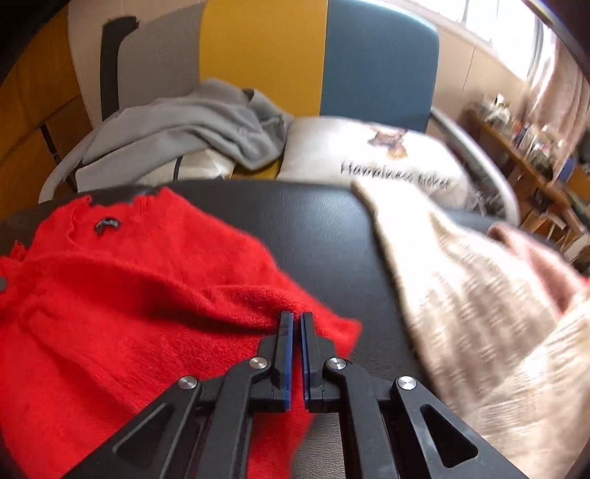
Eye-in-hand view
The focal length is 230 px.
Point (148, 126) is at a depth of 41 centimeters.
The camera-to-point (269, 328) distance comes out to 13 centimeters.
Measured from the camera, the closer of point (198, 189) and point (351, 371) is point (351, 371).
